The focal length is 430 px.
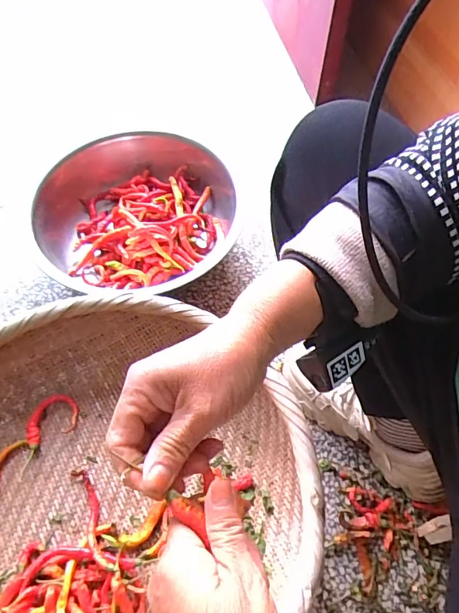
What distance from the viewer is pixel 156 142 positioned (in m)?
0.857

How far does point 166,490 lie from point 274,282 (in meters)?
0.144

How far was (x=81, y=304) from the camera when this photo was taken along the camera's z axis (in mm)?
613

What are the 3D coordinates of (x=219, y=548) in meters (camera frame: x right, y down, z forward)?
(-0.005, 0.125, 0.223)

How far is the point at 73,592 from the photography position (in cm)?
52.2

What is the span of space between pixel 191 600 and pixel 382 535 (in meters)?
0.460

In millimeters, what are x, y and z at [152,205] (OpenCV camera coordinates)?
(-142, -186, 796)

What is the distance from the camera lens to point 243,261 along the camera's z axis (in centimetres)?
80.7

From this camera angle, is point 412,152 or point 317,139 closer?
point 412,152

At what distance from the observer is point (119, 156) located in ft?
2.840

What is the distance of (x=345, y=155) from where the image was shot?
43.2 cm

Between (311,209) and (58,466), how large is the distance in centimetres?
49.9

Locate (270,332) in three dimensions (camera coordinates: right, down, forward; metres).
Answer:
(0.025, 0.016, 0.267)

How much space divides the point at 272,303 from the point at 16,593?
1.683 ft

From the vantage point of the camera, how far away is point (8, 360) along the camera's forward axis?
0.641 metres

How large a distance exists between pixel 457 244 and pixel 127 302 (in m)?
0.436

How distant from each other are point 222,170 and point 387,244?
0.645 meters

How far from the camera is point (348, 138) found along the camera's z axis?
42.7cm

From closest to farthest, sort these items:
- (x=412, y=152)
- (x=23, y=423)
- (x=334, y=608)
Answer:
1. (x=412, y=152)
2. (x=334, y=608)
3. (x=23, y=423)

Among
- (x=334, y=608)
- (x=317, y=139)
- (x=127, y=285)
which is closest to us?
(x=317, y=139)

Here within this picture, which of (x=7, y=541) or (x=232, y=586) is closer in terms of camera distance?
(x=232, y=586)

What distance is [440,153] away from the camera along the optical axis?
295 millimetres

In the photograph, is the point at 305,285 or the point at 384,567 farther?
the point at 384,567
